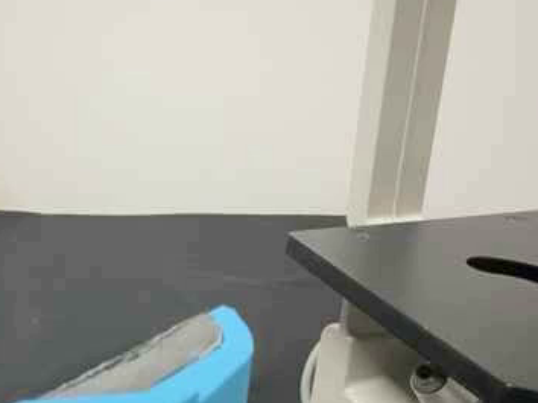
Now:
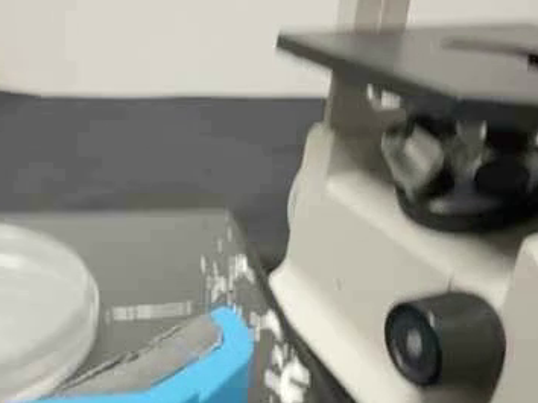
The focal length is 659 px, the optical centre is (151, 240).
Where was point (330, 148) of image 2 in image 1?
[348, 351]
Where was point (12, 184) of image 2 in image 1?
[5, 336]
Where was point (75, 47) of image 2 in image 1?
[74, 170]
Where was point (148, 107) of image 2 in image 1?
[148, 231]
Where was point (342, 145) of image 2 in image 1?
[362, 346]
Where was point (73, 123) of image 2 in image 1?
[71, 254]
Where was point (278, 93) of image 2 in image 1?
[280, 212]
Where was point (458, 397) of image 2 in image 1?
out of view
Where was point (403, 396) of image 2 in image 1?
out of view
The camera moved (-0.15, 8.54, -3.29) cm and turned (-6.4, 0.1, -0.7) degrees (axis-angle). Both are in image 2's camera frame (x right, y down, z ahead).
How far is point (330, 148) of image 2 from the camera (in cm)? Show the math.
In image 1: (348, 351)
Lens distortion: small
Without the rotation = (348, 351) rotated by (6.4, -0.1, 0.7) degrees = (343, 279)
Shift in y = 279 - 148 = 131 px
Pixels from centre = 279 - 240 = 39 px
Depth = (focal length × move down - pixels from centre × move ahead) / shift = (659 × 8.54 - 39 × (-3.29)) / 131 = (5627.86 - (-128.31)) / 131 = 5756.17 / 131 = 43.9 cm
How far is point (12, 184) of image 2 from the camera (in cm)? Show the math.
In image 1: (5, 336)
Lens distortion: small
Without the rotation = (5, 336) rotated by (6.4, -0.1, 0.7) degrees = (5, 260)
Shift in y = 260 - 184 = 76 px
Pixels from centre = 260 - 240 = 20 px
Depth = (focal length × move down - pixels from centre × move ahead) / shift = (659 × 8.54 - 20 × (-3.29)) / 76 = (5627.86 - (-65.8)) / 76 = 5693.66 / 76 = 74.9 cm
